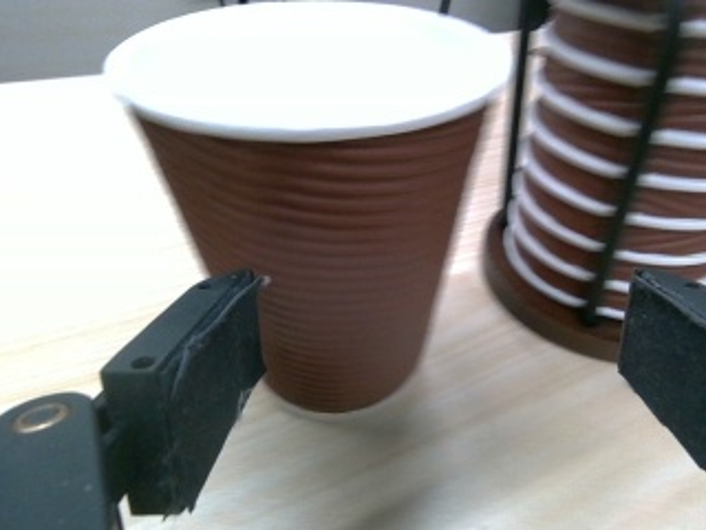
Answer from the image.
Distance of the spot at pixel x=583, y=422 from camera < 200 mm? Yes
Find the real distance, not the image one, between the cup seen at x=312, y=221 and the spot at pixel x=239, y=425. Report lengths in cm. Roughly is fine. I get 9 cm.
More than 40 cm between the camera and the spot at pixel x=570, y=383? No
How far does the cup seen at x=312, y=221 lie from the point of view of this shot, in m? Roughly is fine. It's 0.11 m away.
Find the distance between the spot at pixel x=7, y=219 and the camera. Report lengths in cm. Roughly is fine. I'd estimate 26 cm.
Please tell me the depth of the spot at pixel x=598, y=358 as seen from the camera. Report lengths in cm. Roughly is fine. About 18 cm from the camera.
